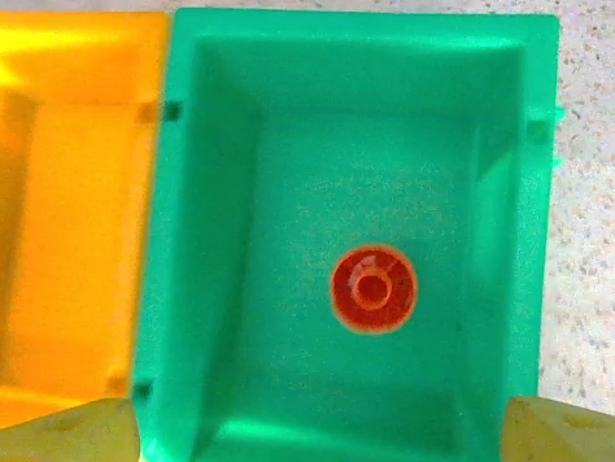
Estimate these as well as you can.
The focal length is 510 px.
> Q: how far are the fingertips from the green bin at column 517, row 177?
Close to 9.6 centimetres.
